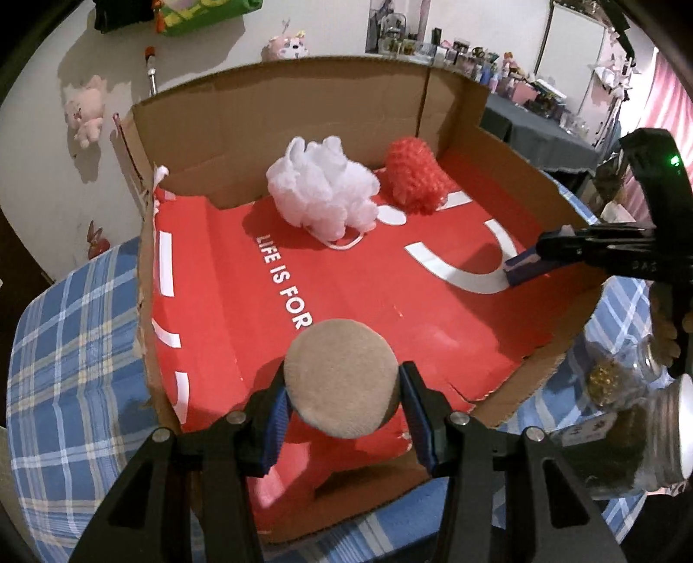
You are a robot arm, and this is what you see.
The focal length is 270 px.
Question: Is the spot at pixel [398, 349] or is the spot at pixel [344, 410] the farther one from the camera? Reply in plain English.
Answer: The spot at pixel [398, 349] is further.

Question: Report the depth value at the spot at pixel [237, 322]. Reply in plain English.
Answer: Its depth is about 16 cm.

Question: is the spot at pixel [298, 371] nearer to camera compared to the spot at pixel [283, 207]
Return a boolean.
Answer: true

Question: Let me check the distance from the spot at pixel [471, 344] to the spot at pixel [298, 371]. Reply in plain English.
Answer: 13 cm or so.

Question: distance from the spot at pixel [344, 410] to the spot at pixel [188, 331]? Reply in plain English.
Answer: That's roughly 11 cm.

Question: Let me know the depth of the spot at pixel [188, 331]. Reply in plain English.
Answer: Around 14 cm.

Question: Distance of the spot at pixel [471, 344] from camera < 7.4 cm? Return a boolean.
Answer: false

